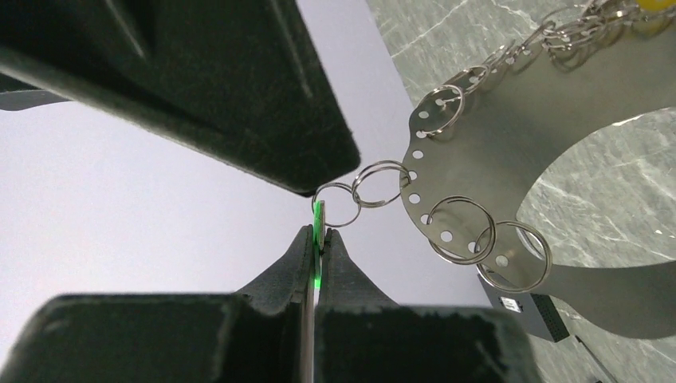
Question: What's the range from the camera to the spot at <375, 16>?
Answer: roughly 0.687 metres

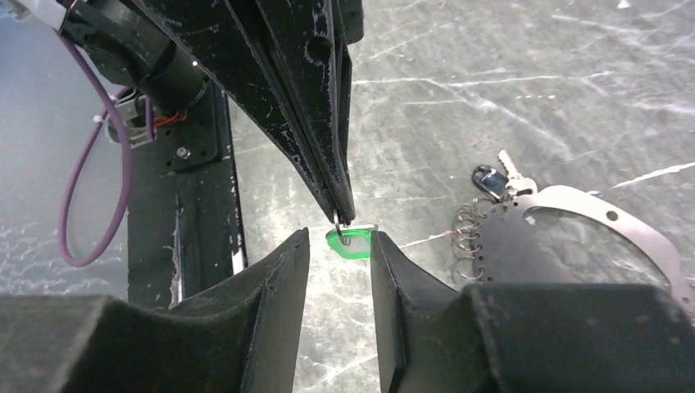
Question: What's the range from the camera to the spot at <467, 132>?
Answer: roughly 0.342 metres

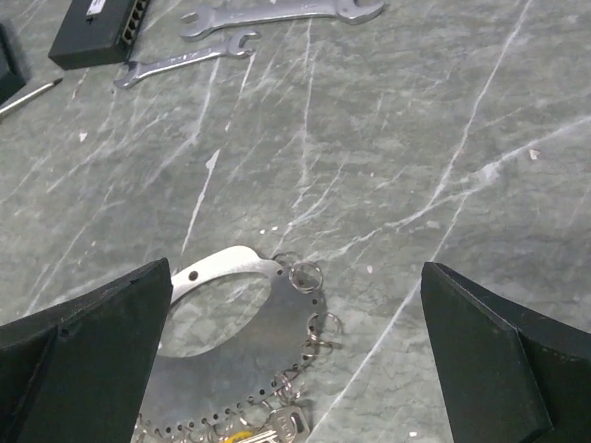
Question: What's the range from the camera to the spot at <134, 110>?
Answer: roughly 0.462 metres

